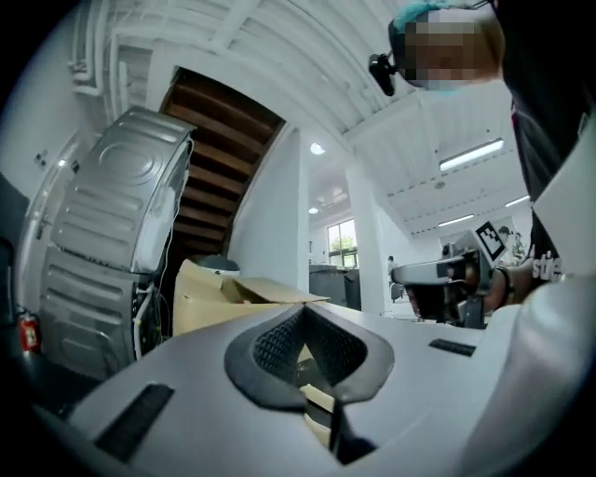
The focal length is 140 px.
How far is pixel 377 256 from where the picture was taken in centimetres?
126.0

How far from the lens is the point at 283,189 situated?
1201mm

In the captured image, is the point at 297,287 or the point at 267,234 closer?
the point at 297,287

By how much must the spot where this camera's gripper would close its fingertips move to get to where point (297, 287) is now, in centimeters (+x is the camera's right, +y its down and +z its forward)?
(-1.9, 24.5, 68.3)

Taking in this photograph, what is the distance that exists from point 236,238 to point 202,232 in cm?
49.3

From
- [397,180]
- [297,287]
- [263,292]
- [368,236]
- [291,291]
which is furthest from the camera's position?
[397,180]

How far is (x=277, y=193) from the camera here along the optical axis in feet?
4.134

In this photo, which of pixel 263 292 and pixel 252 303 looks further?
pixel 252 303

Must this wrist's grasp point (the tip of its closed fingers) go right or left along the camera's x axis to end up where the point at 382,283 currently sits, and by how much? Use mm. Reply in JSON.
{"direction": "right", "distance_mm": 765}

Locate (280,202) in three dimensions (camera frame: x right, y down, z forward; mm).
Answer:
(-159, -289, 1175)

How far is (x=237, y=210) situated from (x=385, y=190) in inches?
109.01

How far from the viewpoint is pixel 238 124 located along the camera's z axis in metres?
1.168

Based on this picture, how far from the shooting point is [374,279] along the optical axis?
1230 mm

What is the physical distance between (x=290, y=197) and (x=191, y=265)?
2.711ft

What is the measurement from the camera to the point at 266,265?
111.2 cm

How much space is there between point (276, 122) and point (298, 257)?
1.500 metres

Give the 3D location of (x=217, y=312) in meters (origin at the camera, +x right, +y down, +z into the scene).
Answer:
(-0.218, 0.204, 0.318)

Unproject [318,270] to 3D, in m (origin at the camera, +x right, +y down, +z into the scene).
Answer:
(0.155, 0.271, 1.088)

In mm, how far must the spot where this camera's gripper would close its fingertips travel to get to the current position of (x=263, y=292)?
532

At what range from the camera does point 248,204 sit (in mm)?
1907

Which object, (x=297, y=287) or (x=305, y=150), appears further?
(x=305, y=150)

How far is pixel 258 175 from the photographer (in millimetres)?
1821

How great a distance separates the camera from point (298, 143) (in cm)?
121.9

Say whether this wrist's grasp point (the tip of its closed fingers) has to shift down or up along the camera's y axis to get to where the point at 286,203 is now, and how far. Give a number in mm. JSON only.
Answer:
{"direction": "up", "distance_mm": 317}

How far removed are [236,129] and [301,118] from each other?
70.0 centimetres

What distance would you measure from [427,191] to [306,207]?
280.1cm

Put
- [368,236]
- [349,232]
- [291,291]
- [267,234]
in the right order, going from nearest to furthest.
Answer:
[291,291]
[267,234]
[368,236]
[349,232]
